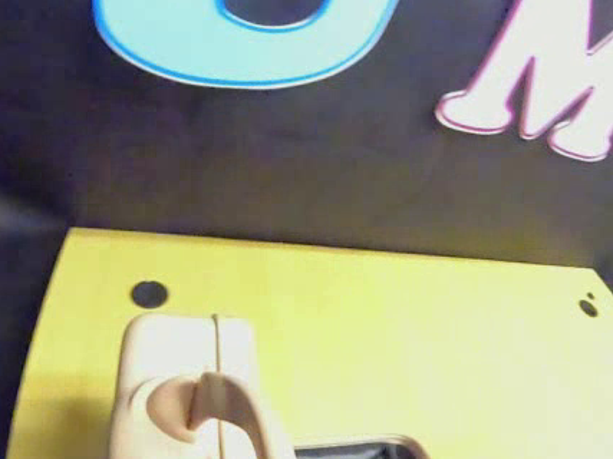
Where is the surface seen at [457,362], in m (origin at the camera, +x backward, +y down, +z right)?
(-0.646, 0.225, 0.232)

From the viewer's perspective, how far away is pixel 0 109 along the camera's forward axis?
0.432 meters

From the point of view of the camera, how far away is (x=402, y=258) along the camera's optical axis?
830 millimetres

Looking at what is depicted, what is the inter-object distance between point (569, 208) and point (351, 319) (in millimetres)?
462

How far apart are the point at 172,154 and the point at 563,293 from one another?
821 mm

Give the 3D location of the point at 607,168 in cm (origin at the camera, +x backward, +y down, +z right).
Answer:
(-67.1, -13.3, 52.2)

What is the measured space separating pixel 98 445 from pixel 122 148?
0.402 m

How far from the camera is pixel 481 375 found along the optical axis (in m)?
0.633

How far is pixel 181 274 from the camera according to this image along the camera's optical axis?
0.680m

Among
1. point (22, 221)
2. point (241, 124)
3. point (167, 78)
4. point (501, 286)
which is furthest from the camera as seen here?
point (501, 286)

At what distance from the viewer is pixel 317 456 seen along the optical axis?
0.418 meters

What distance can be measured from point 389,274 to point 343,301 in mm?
125

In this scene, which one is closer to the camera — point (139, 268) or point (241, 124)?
point (241, 124)

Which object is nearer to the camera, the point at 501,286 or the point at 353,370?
the point at 353,370

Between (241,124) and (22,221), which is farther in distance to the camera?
(22,221)

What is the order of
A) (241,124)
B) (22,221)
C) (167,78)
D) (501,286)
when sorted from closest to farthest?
(167,78) < (241,124) < (22,221) < (501,286)

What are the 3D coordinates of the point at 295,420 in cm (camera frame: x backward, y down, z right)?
(-51.3, 26.3, -1.3)

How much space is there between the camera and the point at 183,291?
2.135ft

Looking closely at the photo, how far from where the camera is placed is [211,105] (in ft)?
1.616

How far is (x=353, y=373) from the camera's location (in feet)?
1.945

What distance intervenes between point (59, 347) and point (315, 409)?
1.134 ft

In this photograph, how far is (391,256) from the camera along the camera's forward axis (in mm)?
830

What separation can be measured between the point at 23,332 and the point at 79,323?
11.54 inches
